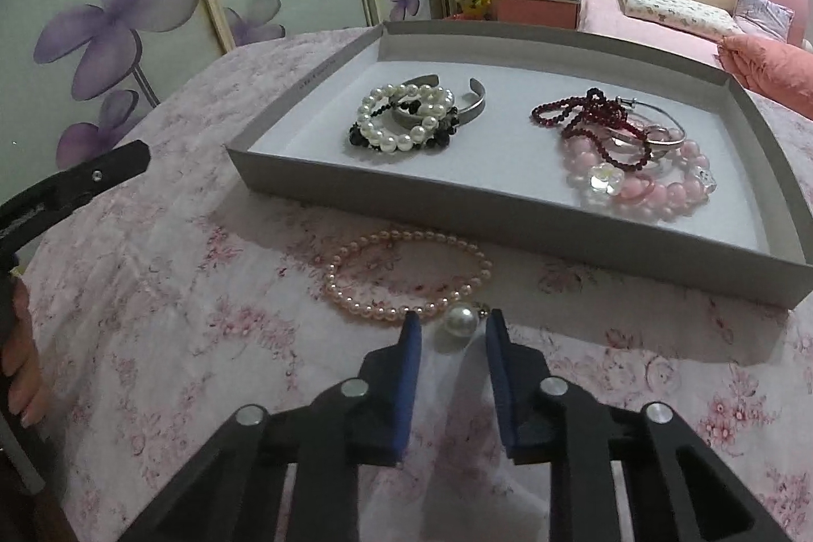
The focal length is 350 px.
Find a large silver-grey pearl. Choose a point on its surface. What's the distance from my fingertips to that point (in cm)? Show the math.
Where the fingertips would meet: at (456, 333), depth ~ 12.9 cm
Large silver-grey pearl: at (459, 321), depth ~ 12.3 cm
Forward = object depth - fingertip depth = 12.3 - 12.9 = -0.6 cm
Right of the fingertips ~ 0.1 cm
Down from the fingertips ~ -0.6 cm
Distance = sqrt(forward**2 + right**2 + down**2) = sqrt((-0.6)**2 + 0.1**2 + (-0.6)**2) = 0.9 cm
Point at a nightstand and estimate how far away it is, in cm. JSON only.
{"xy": [532, 7], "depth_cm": 152.2}
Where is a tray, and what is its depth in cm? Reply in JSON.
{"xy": [295, 133], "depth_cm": 22.3}
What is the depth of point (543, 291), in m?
0.137
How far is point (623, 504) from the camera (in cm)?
7.9
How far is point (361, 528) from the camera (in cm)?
8.3
